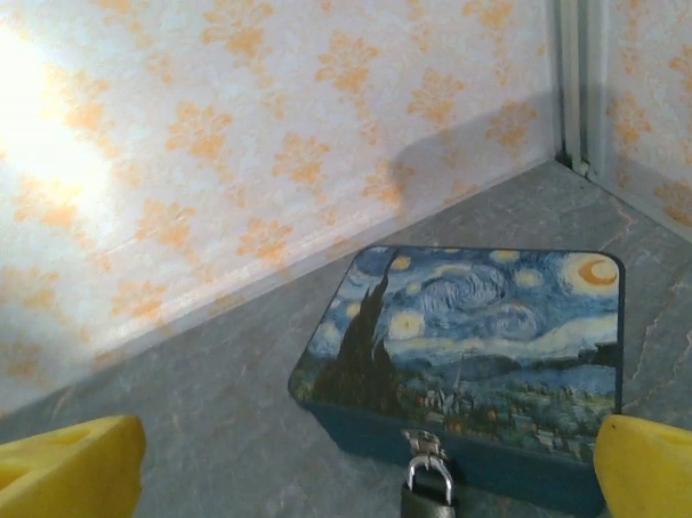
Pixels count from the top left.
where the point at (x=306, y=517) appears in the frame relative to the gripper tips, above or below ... Below.
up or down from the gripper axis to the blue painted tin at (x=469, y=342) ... Down.
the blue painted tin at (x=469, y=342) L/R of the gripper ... Right.
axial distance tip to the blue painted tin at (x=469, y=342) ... 13.3 cm.
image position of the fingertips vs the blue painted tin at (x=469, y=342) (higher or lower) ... Lower.
